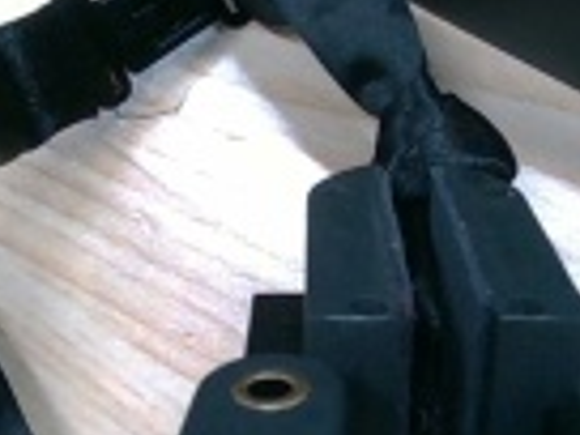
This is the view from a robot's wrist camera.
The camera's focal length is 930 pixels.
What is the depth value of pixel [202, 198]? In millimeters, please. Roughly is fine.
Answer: 123
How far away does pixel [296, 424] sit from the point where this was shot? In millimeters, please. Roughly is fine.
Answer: 65
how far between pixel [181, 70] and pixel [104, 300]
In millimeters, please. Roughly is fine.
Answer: 35
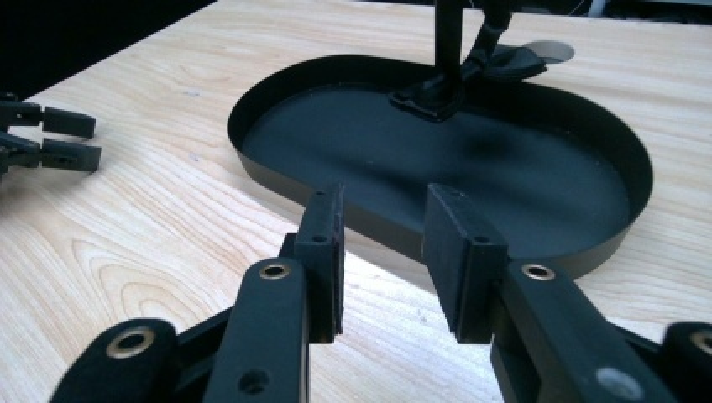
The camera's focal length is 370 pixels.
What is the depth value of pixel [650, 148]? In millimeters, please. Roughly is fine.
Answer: 243
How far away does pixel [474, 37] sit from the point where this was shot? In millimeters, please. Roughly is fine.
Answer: 387
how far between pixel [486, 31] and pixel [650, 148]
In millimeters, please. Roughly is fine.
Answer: 139
